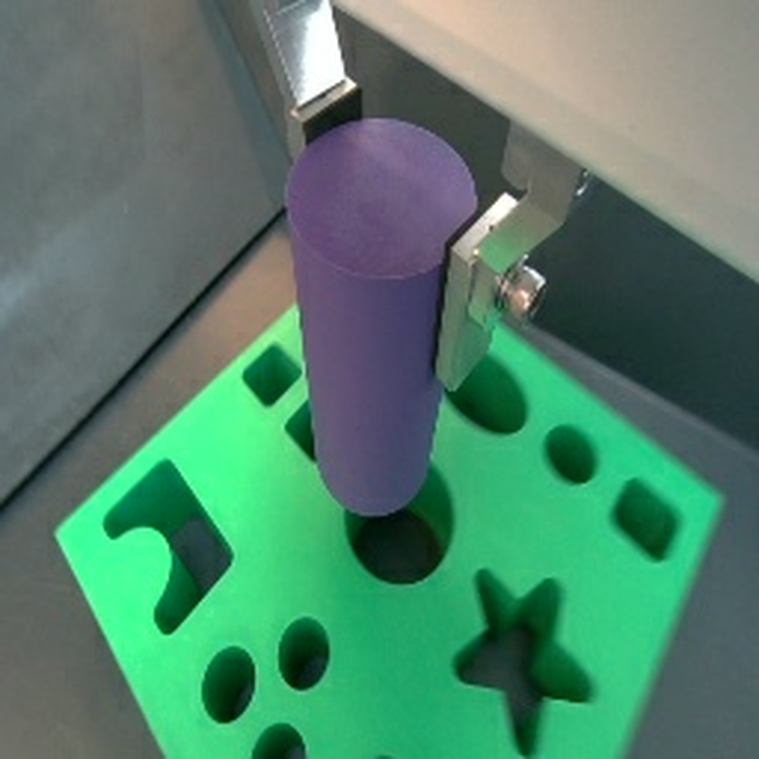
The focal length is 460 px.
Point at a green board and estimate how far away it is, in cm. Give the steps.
Pixel: (244, 612)
Endpoints: (60, 535), (710, 535)
Size in the image = 710 - 60 = 650 px
Physical size ≈ 30.8 cm
Distance = focal length · physical size / size in the image = 460 · 30.8 / 650 = 21.8 cm
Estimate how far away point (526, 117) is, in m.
0.073
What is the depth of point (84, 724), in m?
0.227
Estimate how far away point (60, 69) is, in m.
0.322
